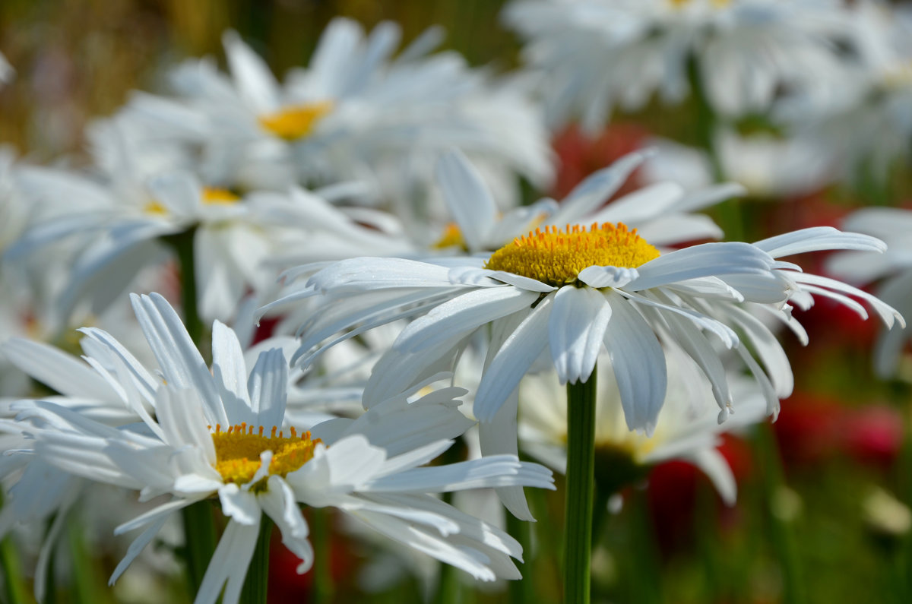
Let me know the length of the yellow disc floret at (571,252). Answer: 2.7 centimetres
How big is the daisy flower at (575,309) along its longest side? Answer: 9.1 centimetres
